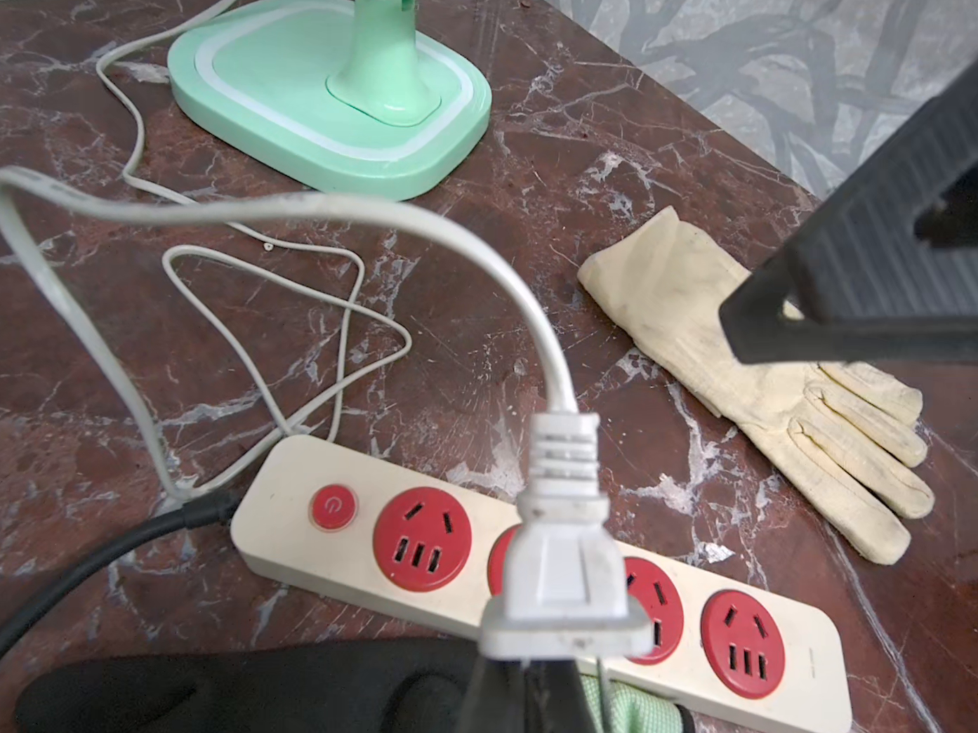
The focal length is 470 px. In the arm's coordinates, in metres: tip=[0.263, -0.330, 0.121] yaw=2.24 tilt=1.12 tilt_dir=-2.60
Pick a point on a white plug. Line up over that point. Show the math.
White plug: pixel (563, 609)
Spot straight below the gripper: (526, 642)
Error right in the image ≈ -0.001 m
Error up in the image ≈ 0.000 m
Image right, in the arm's axes = (cos(yaw), sin(yaw)) = (cos(2.24), sin(2.24)) = (-0.620, 0.784)
Image up, in the arm's axes = (-sin(yaw), cos(yaw)) = (-0.784, -0.620)
Move = error right × image right + error up × image up = -0.001 × (-0.620, 0.784) + 0.000 × (-0.784, -0.620) = (0.001, -0.001) m
Target = tip + move = (0.263, -0.330) + (0.001, -0.001) = (0.264, -0.331) m
Length of the move = √(0.001² + (-0.001)²) = 0.001 m
Lined up to begin with (within 0.02 m)? 0.001 < 0.02, so yes
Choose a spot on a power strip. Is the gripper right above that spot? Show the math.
Power strip: pixel (320, 495)
Spot straight below the gripper: (526, 642)
Error right in the image ≈ -0.059 m
Error up in the image ≈ 0.056 m
Image right, in the arm's axes = (cos(yaw), sin(yaw)) = (cos(2.24), sin(2.24)) = (-0.620, 0.784)
Image up, in the arm's axes = (-sin(yaw), cos(yaw)) = (-0.784, -0.620)
Move = error right × image right + error up × image up = -0.059 × (-0.620, 0.784) + 0.056 × (-0.784, -0.620) = (-0.007, -0.081) m
Target = tip + move = (0.263, -0.330) + (-0.007, -0.081) = (0.256, -0.411) m
Length of the move = √((-0.007)² + (-0.081)²) = 0.081 m
Lined up (within 0.02 m)? 0.081 ≥ 0.02, so no
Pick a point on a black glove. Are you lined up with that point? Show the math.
Black glove: pixel (329, 717)
Spot straight below the gripper: (526, 642)
Error right in the image ≈ -0.042 m
Error up in the image ≈ -0.008 m
Image right, in the arm's axes = (cos(yaw), sin(yaw)) = (cos(2.24), sin(2.24)) = (-0.620, 0.784)
Image up, in the arm's axes = (-sin(yaw), cos(yaw)) = (-0.784, -0.620)
Move = error right × image right + error up × image up = -0.042 × (-0.620, 0.784) + (-0.008) × (-0.784, -0.620) = (0.032, -0.028) m
Target = tip + move = (0.263, -0.330) + (0.032, -0.028) = (0.295, -0.358) m
Length of the move = √(0.032² + (-0.028)²) = 0.043 m
Lined up (within 0.02 m)? 0.043 ≥ 0.02, so no
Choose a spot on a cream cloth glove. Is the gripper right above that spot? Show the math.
Cream cloth glove: pixel (825, 416)
Spot straight below the gripper: (526, 642)
Error right in the image ≈ 0.225 m
Error up in the image ≈ 0.144 m
Image right, in the arm's axes = (cos(yaw), sin(yaw)) = (cos(2.24), sin(2.24)) = (-0.620, 0.784)
Image up, in the arm's axes = (-sin(yaw), cos(yaw)) = (-0.784, -0.620)
Move = error right × image right + error up × image up = 0.225 × (-0.620, 0.784) + 0.144 × (-0.784, -0.620) = (-0.252, 0.087) m
Target = tip + move = (0.263, -0.330) + (-0.252, 0.087) = (0.011, -0.243) m
Length of the move = √((-0.252)² + 0.087²) = 0.267 m
Lined up (within 0.02 m)? 0.267 ≥ 0.02, so no
